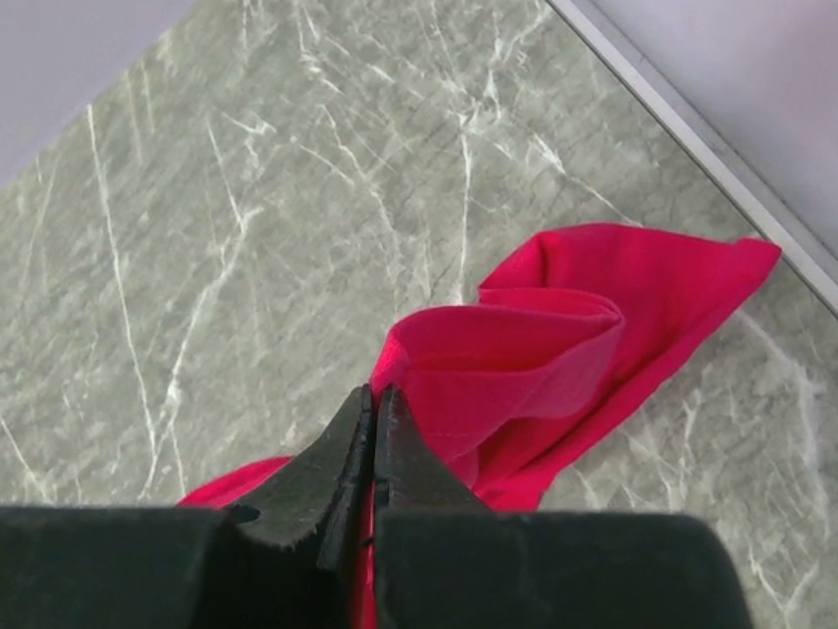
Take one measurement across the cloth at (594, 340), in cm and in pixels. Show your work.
Real span ≈ 10.6 cm
Edges: (511, 254), (648, 395)
Apparent span = sqrt((648 - 511)^2 + (395 - 254)^2) = 197 px
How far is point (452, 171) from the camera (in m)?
0.391
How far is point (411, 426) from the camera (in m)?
0.116
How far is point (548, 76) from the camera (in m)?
0.378
